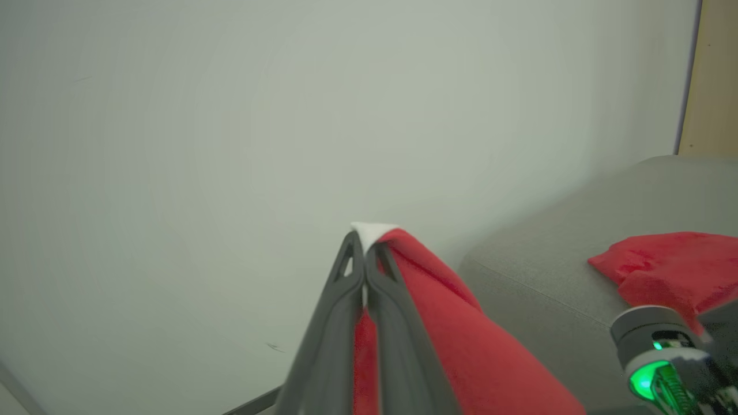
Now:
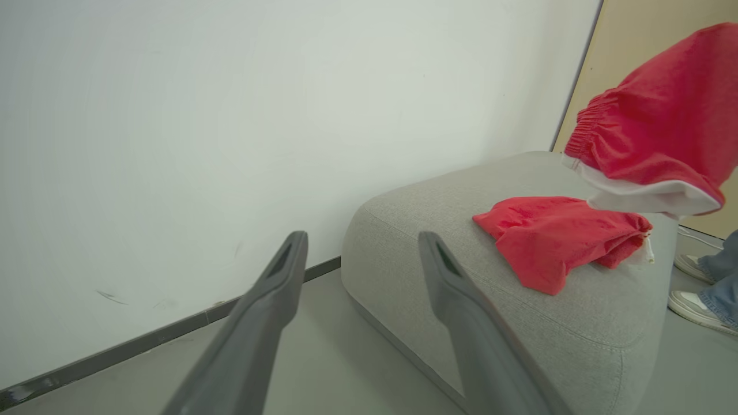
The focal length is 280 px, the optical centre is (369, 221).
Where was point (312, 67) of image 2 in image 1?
[407, 141]
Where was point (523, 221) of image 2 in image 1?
[645, 263]
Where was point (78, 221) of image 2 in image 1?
[255, 290]
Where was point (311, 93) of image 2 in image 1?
[409, 161]
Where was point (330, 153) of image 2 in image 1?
[430, 207]
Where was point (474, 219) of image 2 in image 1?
[590, 262]
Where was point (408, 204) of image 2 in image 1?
[515, 250]
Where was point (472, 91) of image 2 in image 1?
[564, 115]
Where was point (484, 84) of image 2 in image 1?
[576, 104]
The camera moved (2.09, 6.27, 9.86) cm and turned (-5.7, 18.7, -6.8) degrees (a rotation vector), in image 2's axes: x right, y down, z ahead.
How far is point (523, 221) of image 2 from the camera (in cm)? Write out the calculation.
Same point in image 1: (645, 263)
Lens distortion: too large to triangulate
Depth by eye ≈ 46.6 cm
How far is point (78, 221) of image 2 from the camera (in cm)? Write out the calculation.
Same point in image 1: (255, 290)
Lens distortion: too large to triangulate
Depth by eye ≈ 48.7 cm
